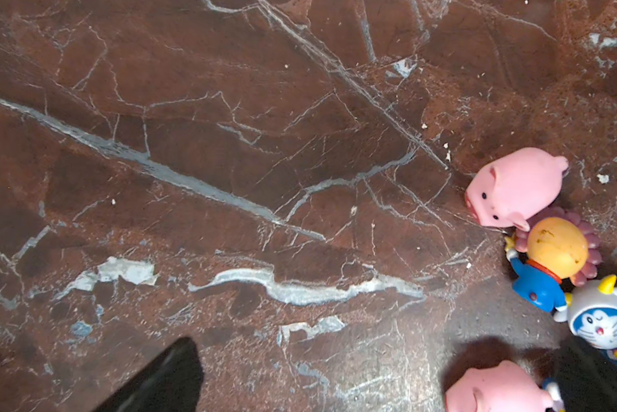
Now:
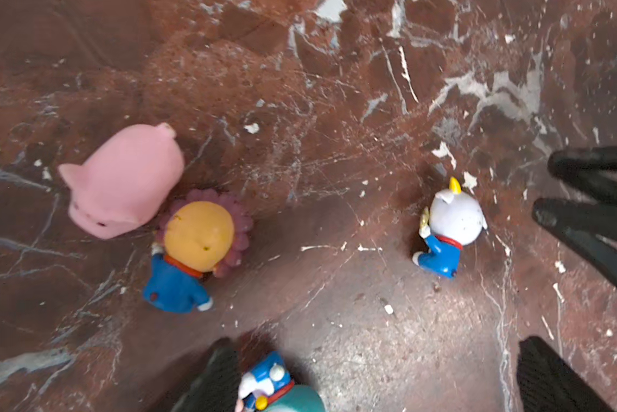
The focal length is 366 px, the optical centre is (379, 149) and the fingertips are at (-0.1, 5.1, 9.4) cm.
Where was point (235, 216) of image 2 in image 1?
[589, 248]
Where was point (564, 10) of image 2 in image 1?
out of view
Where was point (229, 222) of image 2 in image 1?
[585, 250]
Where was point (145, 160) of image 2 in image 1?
[542, 181]
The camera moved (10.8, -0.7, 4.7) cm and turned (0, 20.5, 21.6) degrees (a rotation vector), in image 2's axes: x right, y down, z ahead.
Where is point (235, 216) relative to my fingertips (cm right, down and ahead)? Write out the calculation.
Match in image 1: (589, 248)
Lens distortion: small
Corrected for the turn = (589, 248) rotated by (0, -20.5, -21.6) degrees = (460, 184)
Parallax in x = 460 - 235 = 225 px
Pixels from centre = 460 - 379 = 81 px
Depth = (focal length * move right - pixels from centre * move ahead) / parallax = (366 * 10.8 - 81 * 4.7) / 225 = (3952.8 - 380.7) / 225 = 3572.1 / 225 = 15.9 cm
Right of the camera ≈ -6.2 cm
Down from the camera ≈ 2.7 cm
From the fingertips = (right, down, depth) - fingertips = (-6.2, 2.7, 15.9) - (-0.1, 5.1, 9.4) = (-6.1, -2.4, 6.5) cm
Between the fingers? no
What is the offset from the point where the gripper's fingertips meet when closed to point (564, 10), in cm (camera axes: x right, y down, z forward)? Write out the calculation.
Match in image 1: out of view, so can't triangulate
Estimated depth ≈ 26.3 cm
Right of the camera ≈ 13.3 cm
Down from the camera ≈ -9.4 cm
From the fingertips = (right, down, depth) - fingertips = (13.3, -9.4, 26.3) - (-0.1, 5.1, 9.4) = (13.4, -14.5, 16.9) cm
Between the fingers? no
